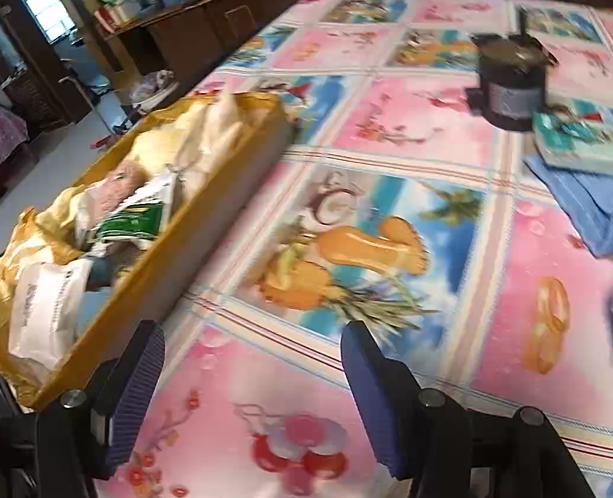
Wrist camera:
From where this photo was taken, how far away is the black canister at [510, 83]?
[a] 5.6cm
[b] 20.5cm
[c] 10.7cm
[b]
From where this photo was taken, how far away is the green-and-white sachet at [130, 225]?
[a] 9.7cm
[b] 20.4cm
[b]
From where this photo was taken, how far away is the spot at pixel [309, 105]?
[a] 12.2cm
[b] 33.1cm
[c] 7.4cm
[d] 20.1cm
[b]
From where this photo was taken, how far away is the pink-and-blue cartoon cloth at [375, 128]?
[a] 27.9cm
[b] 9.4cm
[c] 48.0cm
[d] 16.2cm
[a]
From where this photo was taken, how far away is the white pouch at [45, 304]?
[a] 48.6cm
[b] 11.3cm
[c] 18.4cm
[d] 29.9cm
[c]
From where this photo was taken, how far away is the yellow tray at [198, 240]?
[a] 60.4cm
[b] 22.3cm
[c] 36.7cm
[b]
